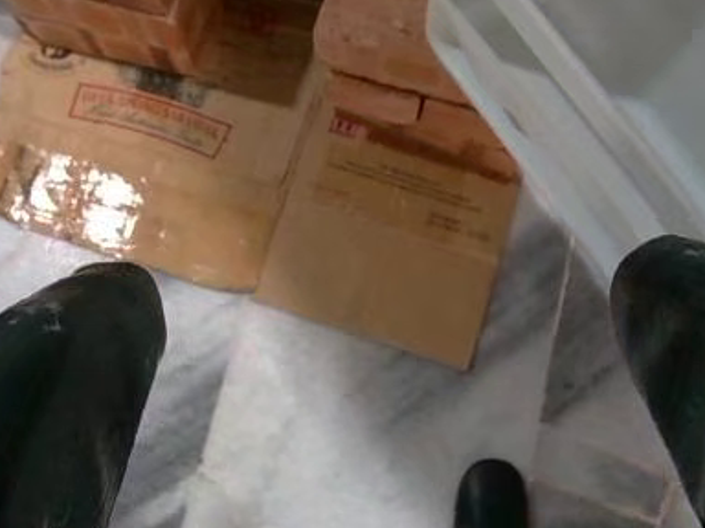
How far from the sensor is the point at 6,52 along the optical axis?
0.831 metres

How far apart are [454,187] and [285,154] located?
18.1 cm

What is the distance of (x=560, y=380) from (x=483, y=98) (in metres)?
0.337

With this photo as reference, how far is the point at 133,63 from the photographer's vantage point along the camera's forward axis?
0.814 metres

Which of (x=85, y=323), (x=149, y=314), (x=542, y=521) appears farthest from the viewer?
(x=542, y=521)

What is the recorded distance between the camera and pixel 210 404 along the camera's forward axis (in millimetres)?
732

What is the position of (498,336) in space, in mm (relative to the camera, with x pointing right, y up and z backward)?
(142, -72, -739)

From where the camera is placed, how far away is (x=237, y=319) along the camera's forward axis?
0.751 metres

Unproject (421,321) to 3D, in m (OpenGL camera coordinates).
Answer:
(0.067, -0.058, -0.744)

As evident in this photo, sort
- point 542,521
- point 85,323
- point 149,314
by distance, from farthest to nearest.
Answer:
1. point 542,521
2. point 149,314
3. point 85,323

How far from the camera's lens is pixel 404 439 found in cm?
72.0

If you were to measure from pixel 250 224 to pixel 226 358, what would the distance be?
14.0 cm

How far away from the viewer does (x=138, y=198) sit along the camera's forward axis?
0.784 meters

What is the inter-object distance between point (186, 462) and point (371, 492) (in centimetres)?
18.0

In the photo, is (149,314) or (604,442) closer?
(149,314)

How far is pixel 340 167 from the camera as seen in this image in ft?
2.578

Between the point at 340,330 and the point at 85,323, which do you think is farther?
the point at 340,330

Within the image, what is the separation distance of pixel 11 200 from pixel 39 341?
79.2 centimetres

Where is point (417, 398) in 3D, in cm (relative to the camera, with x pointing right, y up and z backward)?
(6.2, -13.1, -72.8)

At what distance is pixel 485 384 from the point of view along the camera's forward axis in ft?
2.393

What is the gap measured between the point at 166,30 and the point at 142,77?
0.370 feet

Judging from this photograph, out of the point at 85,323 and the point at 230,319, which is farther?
the point at 230,319

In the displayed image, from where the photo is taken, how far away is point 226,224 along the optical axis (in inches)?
30.52
